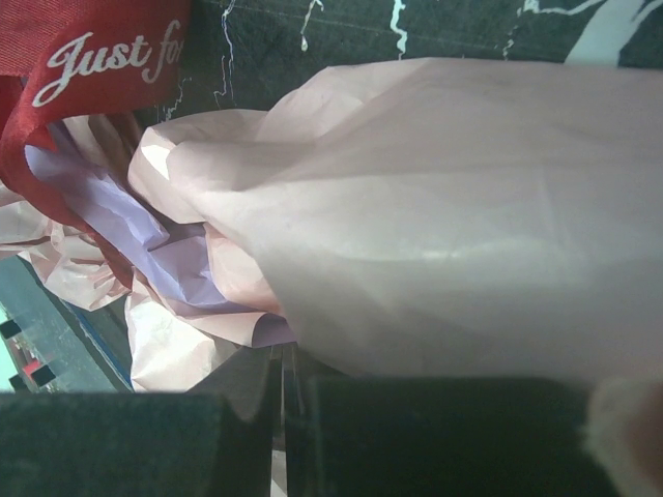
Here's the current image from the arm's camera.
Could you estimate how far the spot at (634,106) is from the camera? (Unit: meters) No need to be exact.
0.06
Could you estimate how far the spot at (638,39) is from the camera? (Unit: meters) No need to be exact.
0.07
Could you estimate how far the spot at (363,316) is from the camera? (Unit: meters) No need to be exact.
0.07
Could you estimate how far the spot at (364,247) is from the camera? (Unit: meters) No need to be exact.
0.07
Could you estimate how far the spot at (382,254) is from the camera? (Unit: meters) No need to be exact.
0.06
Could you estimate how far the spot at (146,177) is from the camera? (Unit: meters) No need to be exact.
0.10
